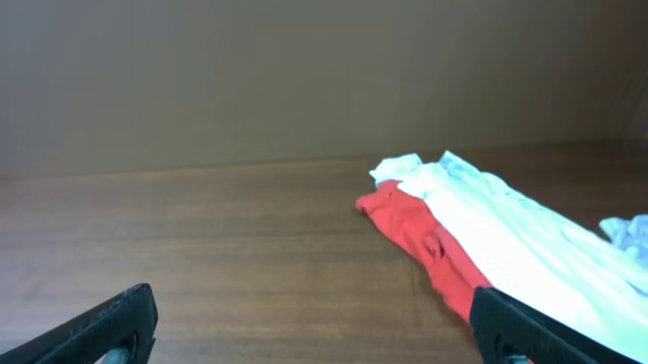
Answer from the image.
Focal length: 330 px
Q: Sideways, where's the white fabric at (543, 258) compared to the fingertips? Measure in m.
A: right: 0.210 metres
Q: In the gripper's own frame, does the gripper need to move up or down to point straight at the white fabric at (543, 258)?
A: down
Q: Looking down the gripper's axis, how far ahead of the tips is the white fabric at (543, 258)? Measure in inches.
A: 7.1 inches
